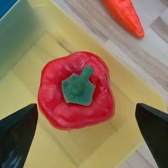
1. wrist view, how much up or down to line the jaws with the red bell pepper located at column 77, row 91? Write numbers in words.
seven millimetres up
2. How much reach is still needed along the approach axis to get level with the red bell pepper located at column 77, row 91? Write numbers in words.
nineteen millimetres
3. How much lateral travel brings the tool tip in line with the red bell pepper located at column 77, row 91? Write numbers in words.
six millimetres to the left
